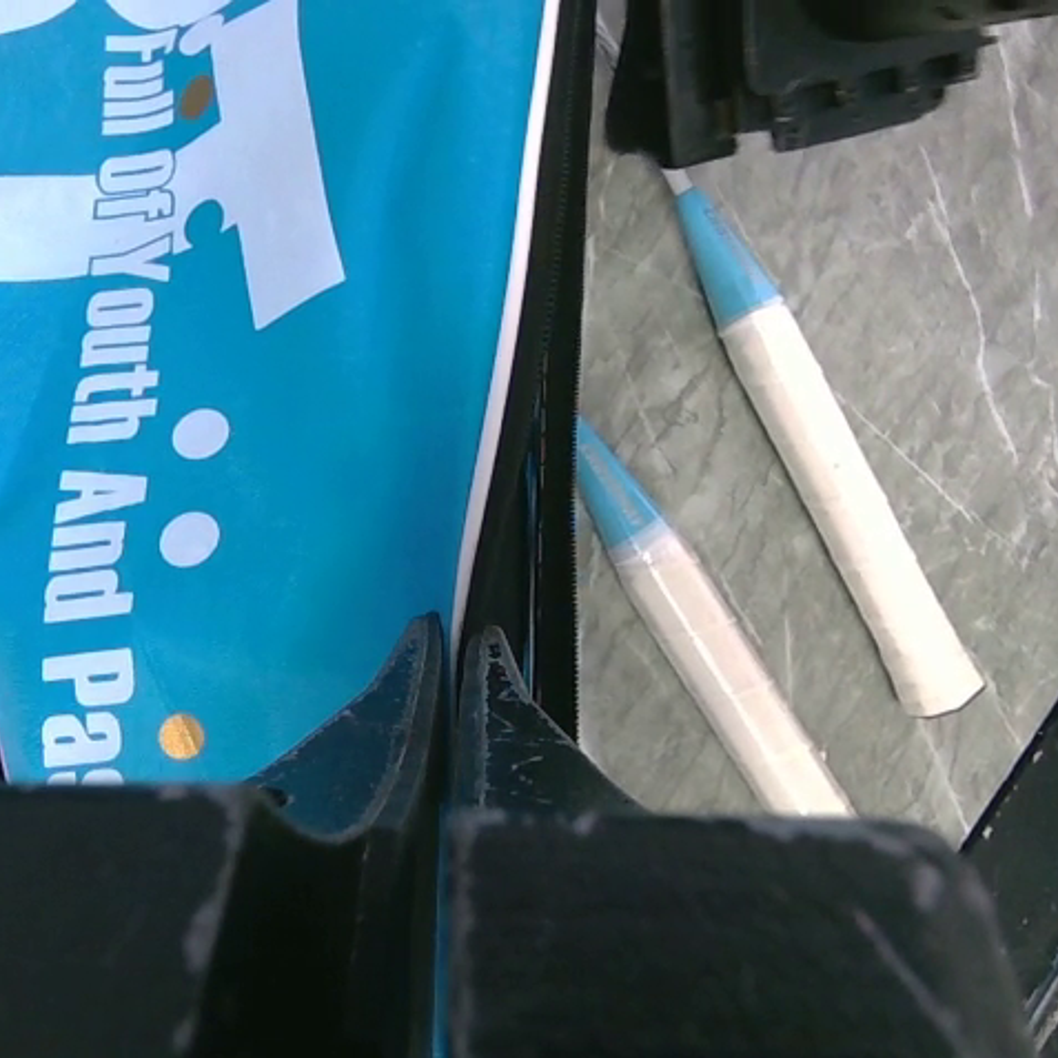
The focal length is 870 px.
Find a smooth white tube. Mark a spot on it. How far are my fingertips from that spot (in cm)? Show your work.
Where the fingertips would meet: at (463, 641), depth ~ 14.9 cm
Smooth white tube: at (932, 670), depth ~ 31.1 cm
Forward = object depth - fingertip depth = 31.1 - 14.9 = 16.2 cm
Right of the fingertips ~ 16.3 cm
Down from the fingertips ~ 3.0 cm
Distance = sqrt(forward**2 + right**2 + down**2) = sqrt(16.2**2 + 16.3**2 + 3.0**2) = 23.2 cm
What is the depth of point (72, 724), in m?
0.18
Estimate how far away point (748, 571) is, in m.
0.32
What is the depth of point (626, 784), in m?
0.30
